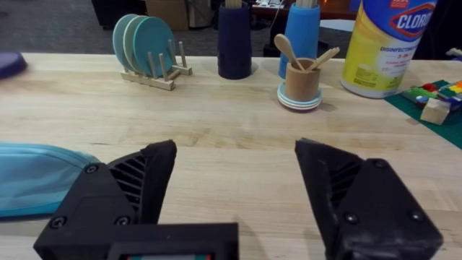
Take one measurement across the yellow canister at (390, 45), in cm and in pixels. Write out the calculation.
True size ≈ 10.5 cm
Opposite edges: (352, 35), (414, 52)
Size in pixels = √((414 - 352)² + (52 - 35)²) = 64 px
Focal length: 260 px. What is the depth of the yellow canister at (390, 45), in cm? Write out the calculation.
Depth = focal length × true size / size in pixels = 260 × 10.5 / 64 = 42.7 cm
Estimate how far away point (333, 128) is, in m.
0.436
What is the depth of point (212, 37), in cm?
296.8
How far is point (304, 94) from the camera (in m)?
0.454
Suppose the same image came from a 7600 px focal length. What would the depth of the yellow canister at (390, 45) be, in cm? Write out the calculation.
Depth = focal length × true size / size in pixels = 7600 × 10.5 / 64 = 1246.9 cm
